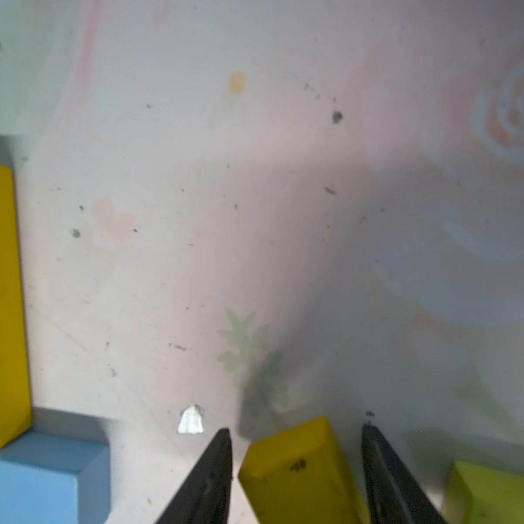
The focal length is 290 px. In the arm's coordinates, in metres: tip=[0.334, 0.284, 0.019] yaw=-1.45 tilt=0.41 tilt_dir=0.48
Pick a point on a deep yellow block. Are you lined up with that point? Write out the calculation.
Deep yellow block: at (293, 472)
Spot straight below the gripper: (289, 437)
Gap right in the picture ≈ 0.002 m
Gap up in the picture ≈ -0.004 m
Picture right, in the arm's axes = (cos(yaw), sin(yaw)) = (cos(-1.45), sin(-1.45)) = (0.121, -0.993)
Picture up, in the arm's axes = (-sin(yaw), cos(yaw)) = (0.993, 0.121)
Move = gap right × picture right + gap up × picture up = 0.002 × (0.121, -0.993) + (-0.004) × (0.993, 0.121) = (-0.004, -0.002) m
Target = tip + move = (0.334, 0.284) + (-0.004, -0.002) = (0.330, 0.282) m
Distance to move = √((-0.004)² + (-0.002)²) = 0.004 m
Lined up (within 0.02 m)? 0.004 < 0.02, so yes
